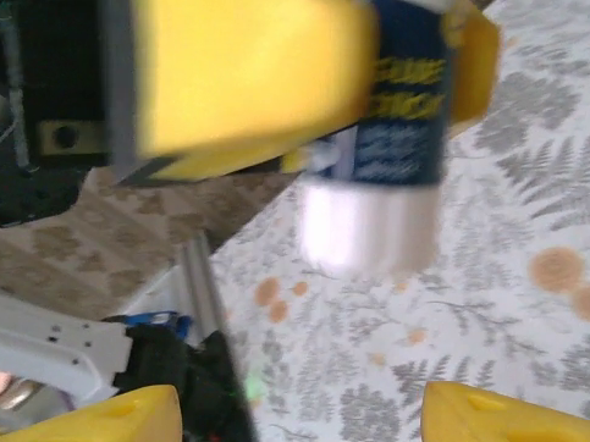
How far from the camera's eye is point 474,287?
0.426 metres

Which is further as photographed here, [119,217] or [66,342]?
[119,217]

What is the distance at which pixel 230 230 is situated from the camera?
798 mm

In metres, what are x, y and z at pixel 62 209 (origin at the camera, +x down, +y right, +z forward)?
(-0.006, -0.114, 0.234)

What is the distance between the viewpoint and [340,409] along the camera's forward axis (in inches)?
17.46

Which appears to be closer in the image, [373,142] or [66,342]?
[373,142]

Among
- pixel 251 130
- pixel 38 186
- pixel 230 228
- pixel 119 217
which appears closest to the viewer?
pixel 251 130

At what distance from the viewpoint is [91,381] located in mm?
407

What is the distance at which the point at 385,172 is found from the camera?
0.239ft

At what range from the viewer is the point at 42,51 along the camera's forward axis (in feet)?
0.349

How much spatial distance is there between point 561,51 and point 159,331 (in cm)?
51.6

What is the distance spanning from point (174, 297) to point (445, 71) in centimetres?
69.8

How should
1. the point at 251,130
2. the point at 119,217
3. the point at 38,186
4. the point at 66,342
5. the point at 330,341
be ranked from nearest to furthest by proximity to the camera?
the point at 251,130 → the point at 38,186 → the point at 66,342 → the point at 330,341 → the point at 119,217

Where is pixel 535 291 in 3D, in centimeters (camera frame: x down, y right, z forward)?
(5.8, 19.8, 39.0)

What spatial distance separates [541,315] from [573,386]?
59mm

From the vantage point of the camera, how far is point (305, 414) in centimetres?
46.4

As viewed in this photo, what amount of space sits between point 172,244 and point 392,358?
457 millimetres

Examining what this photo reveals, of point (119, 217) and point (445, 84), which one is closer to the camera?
point (445, 84)

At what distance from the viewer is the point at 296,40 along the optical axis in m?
0.063

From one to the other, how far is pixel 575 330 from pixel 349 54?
37.2 centimetres

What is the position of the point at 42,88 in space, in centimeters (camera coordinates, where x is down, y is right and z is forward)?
(-3.0, -5.8, 10.8)

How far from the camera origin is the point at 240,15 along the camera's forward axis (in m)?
0.064

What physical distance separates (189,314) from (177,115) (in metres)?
0.634
